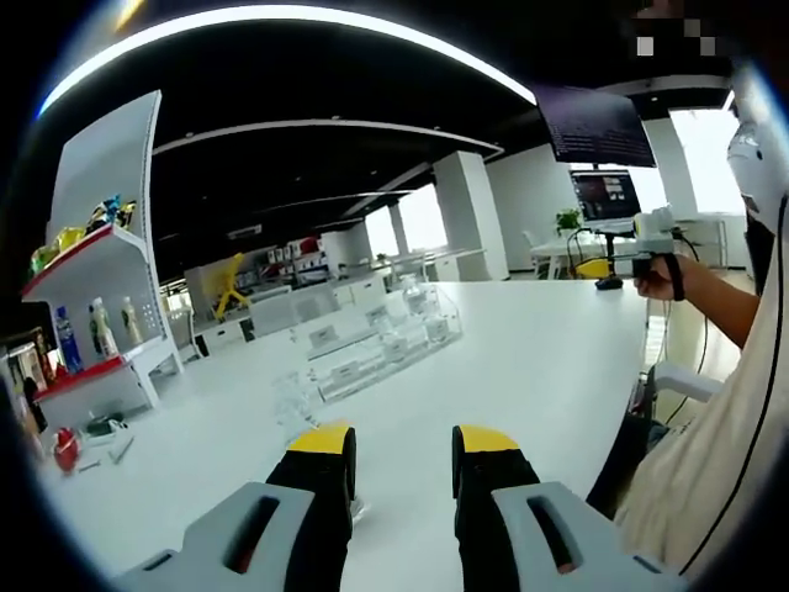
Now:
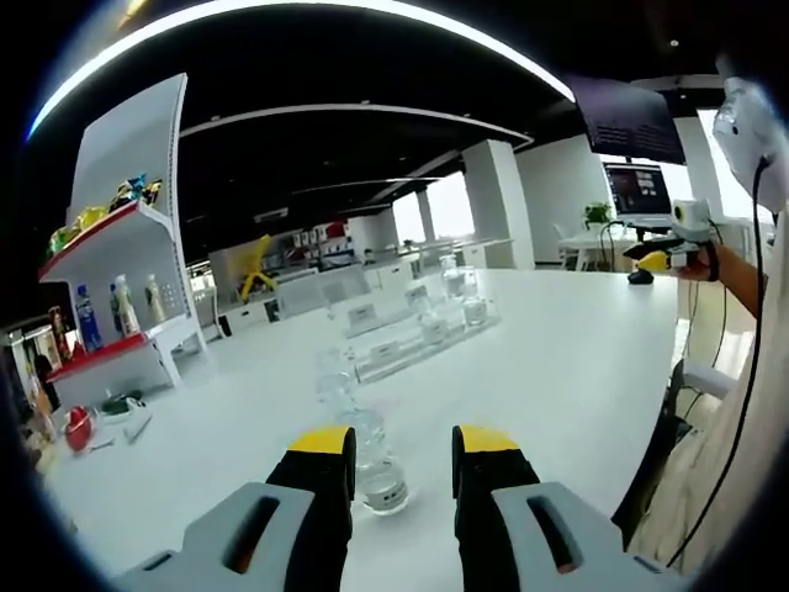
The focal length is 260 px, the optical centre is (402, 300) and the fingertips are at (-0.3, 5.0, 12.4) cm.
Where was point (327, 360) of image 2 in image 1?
[286, 383]
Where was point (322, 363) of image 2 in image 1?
[282, 386]
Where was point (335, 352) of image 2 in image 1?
[294, 375]
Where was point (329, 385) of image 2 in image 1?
[286, 407]
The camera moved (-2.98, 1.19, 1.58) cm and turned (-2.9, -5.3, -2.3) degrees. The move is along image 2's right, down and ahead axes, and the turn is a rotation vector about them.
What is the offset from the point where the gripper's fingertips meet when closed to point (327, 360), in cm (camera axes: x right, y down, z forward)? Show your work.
In image 1: (286, 383)
Lens distortion: too large to triangulate
Estimated depth ≈ 31.0 cm
Right of the camera ≈ -9.4 cm
Down from the camera ≈ 7.5 cm
From the fingertips = (right, down, depth) - fingertips = (-9.4, 7.5, 31.0) - (-0.3, 5.0, 12.4) = (-9.1, 2.5, 18.6) cm
Between the fingers? no
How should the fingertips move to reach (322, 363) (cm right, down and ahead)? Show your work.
In image 1: (282, 386)
Lens distortion: too large to triangulate
Estimated depth ≈ 31.0 cm
Right of the camera ≈ -10.1 cm
Down from the camera ≈ 7.9 cm
From the fingertips = (right, down, depth) - fingertips = (-10.1, 7.9, 31.0) - (-0.3, 5.0, 12.4) = (-9.8, 2.9, 18.6) cm
Between the fingers? no
